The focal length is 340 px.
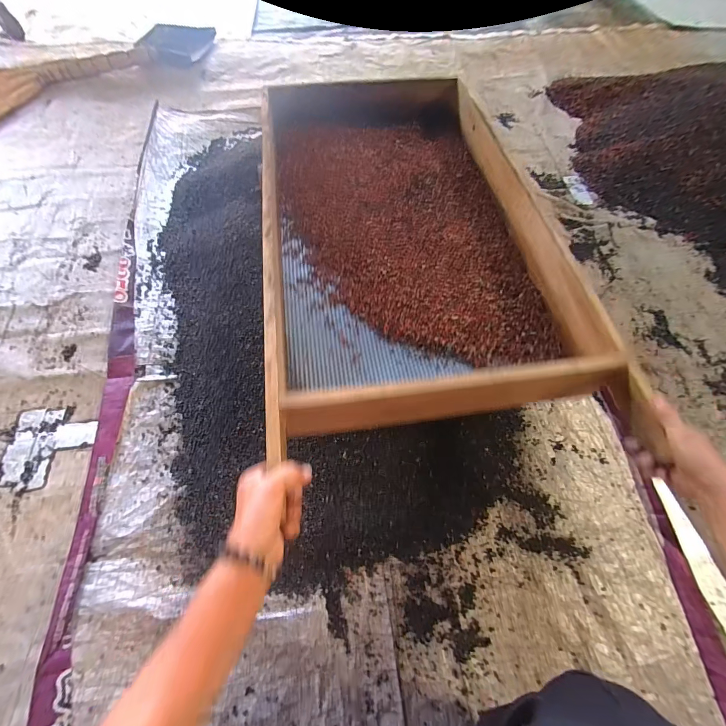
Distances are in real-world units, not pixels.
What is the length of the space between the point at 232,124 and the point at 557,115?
3.493 feet

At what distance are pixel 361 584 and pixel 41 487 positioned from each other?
1.962 feet

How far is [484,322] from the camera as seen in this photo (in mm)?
599

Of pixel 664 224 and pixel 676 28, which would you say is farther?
pixel 676 28

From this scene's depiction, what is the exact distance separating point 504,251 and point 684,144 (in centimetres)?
77.4

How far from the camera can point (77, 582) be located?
53.9cm

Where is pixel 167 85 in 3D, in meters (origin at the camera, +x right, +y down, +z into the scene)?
(-0.654, -0.927, 1.126)

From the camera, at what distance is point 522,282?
625 millimetres

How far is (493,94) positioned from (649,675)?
157.2 cm

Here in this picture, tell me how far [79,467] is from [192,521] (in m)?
0.25

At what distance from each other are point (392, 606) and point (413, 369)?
0.38m

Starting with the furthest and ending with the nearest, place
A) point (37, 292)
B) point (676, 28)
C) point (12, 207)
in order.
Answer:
1. point (676, 28)
2. point (12, 207)
3. point (37, 292)

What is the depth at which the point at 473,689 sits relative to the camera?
0.49 m

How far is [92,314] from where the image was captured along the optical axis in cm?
77.2

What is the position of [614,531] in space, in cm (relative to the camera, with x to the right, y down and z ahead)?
(43.7, 29.2, 58.6)

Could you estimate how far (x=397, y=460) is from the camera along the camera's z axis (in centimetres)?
62.7

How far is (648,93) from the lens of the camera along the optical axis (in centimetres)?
104.4

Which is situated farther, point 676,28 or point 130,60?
point 676,28

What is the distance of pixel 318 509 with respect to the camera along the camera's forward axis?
0.58m

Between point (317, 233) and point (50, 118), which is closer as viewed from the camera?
point (317, 233)

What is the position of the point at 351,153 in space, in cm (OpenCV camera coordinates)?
(-2.8, -50.1, 80.6)

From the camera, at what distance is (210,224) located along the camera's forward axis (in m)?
0.87

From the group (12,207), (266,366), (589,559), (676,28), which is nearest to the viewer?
(266,366)
